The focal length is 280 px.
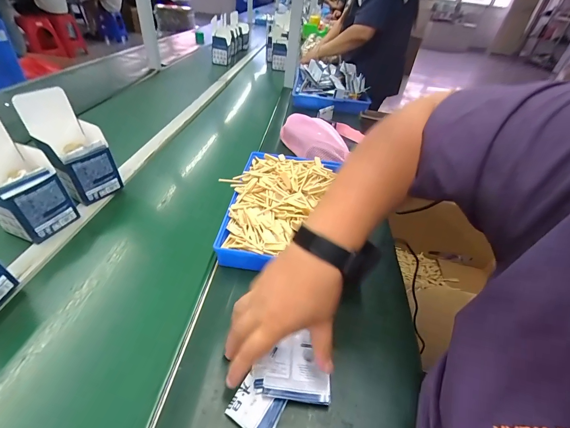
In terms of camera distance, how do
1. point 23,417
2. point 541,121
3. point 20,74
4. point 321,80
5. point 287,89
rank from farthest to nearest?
point 20,74 > point 287,89 > point 321,80 > point 23,417 > point 541,121

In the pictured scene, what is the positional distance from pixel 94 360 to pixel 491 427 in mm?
435

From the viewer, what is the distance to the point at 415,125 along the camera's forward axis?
0.31 metres

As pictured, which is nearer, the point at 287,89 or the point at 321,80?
the point at 321,80

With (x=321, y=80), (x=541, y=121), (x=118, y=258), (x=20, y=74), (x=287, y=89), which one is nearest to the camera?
(x=541, y=121)

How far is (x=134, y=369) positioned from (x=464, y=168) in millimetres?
479

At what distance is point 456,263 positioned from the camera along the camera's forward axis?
1.11 metres

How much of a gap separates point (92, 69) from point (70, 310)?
117.3 cm

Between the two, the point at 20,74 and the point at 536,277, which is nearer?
the point at 536,277

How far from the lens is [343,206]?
0.30 metres

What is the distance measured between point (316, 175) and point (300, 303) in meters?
0.35

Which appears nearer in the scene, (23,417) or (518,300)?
(518,300)

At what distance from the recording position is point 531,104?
0.734 ft

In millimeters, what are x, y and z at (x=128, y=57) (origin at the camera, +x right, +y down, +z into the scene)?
(-744, -746, 1347)

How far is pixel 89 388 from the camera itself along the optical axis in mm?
358

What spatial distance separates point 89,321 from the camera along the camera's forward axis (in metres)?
0.39

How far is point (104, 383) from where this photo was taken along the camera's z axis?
1.217 feet

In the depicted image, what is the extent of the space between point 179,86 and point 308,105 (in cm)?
68.8

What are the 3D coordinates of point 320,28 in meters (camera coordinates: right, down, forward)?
(0.302, -1.555, 2.379)

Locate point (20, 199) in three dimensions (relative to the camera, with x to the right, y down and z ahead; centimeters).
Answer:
(-38.9, -2.2, 41.7)

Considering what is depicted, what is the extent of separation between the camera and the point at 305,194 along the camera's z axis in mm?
525

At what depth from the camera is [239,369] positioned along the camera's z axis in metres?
0.29

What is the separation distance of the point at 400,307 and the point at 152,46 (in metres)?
1.35
